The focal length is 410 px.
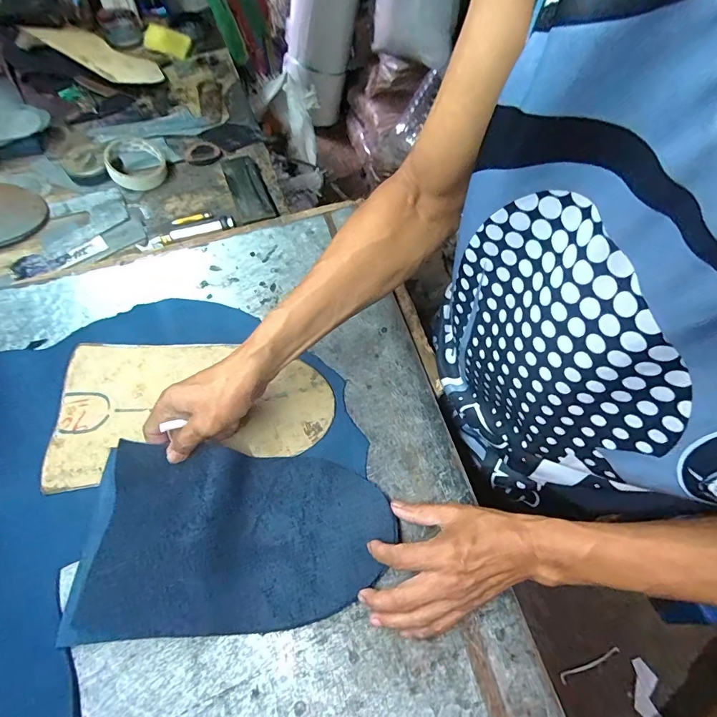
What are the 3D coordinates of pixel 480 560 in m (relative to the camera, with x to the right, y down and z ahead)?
(0.102, 0.169, 0.340)

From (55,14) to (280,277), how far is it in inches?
29.06

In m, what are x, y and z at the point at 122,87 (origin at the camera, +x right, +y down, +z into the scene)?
(-0.444, -0.510, 0.765)

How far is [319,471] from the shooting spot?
42.7 cm

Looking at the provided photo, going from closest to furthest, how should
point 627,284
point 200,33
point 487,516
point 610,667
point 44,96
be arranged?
1. point 627,284
2. point 487,516
3. point 44,96
4. point 200,33
5. point 610,667

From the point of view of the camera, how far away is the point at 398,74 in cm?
166.3

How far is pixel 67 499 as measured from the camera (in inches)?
16.90

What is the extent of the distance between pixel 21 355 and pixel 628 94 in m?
0.617

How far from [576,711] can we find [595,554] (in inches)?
47.48

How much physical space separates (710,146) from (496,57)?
138mm

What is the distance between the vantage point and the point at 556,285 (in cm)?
24.5

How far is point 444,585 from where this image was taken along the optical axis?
337mm

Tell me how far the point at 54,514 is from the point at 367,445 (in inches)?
13.45

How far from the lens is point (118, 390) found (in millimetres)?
463

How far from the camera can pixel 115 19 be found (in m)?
0.833

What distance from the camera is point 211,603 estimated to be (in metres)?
0.354

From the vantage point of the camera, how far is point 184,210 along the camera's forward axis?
0.633 meters

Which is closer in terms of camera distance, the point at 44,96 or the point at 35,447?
the point at 35,447

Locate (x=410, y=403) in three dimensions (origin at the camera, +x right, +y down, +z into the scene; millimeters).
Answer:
(60, 52, 467)

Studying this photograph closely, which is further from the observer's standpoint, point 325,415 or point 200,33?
point 200,33

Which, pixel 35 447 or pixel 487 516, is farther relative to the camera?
pixel 35 447

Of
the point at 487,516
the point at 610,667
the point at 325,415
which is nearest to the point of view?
the point at 487,516

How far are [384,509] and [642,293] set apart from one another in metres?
0.307
